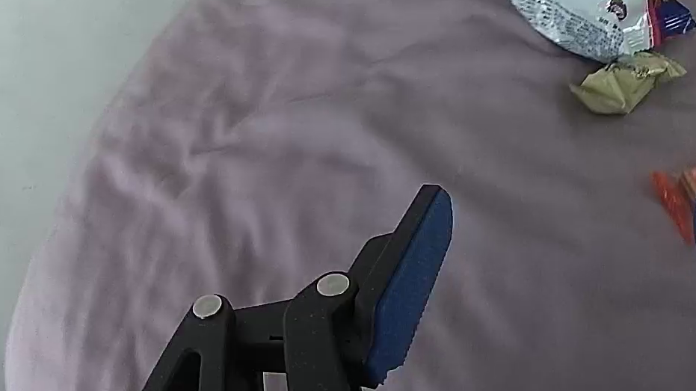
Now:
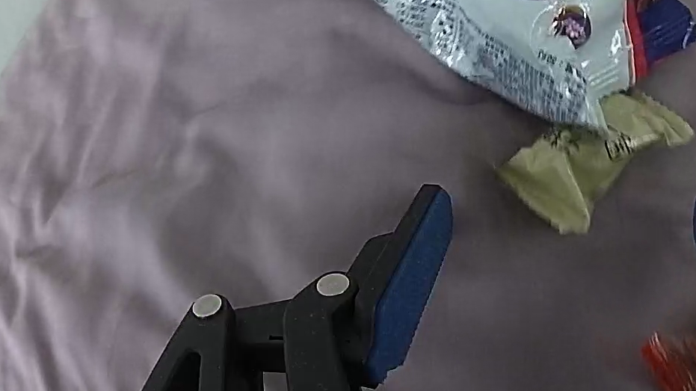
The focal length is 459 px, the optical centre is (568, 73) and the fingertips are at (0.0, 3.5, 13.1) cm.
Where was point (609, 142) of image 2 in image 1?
[637, 71]
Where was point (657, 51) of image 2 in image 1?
[668, 31]
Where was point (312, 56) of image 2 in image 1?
[458, 30]
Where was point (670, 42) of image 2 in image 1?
[676, 27]
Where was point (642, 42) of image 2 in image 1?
[658, 24]
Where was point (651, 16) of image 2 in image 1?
[663, 10]
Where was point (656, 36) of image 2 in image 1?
[667, 22]
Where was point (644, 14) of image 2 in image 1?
[659, 9]
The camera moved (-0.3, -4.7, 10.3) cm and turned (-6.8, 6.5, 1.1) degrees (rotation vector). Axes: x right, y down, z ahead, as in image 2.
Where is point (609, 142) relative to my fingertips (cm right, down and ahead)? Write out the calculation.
In image 1: (637, 71)
Lens distortion: small
Corrected for the turn = (637, 71) rotated by (6.8, -6.5, -1.1) degrees = (584, 16)
Shift in y = 16 − 142 = -126 px
Pixels from centre = 16 − 73 = -57 px
Depth = (focal length × move down − pixels from centre × move ahead) / shift = (459 × (-4.7) − (-57) × 10.3) / (-126) = (-2157.3 − (-587.1)) / (-126) = -1570.2 / (-126) = 12.5 cm
Right of the camera = (x − centre x) × depth / focal length = (609 − 568) × 12.5 / 459 = 1.1 cm
Down from the camera = (y − centre y) × depth / focal length = (142 − 73) × 12.5 / 459 = 1.9 cm
Offset = (right, down, depth) − fingertips = (1.1, 1.9, 12.5) − (0.0, 3.5, 13.1) = (1.1, -1.6, -0.6) cm
Is that point where the fingertips would close? maybe
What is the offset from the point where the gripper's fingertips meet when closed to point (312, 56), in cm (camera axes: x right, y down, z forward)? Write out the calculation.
In image 1: (458, 30)
Lens distortion: too large to triangulate
Estimated depth ≈ 13.8 cm
Right of the camera ≈ -8.7 cm
Down from the camera ≈ -0.6 cm
Offset = (right, down, depth) − fingertips = (-8.7, -0.6, 13.8) − (0.0, 3.5, 13.1) = (-8.7, -4.1, 0.7) cm
Is that point where the fingertips would close? no
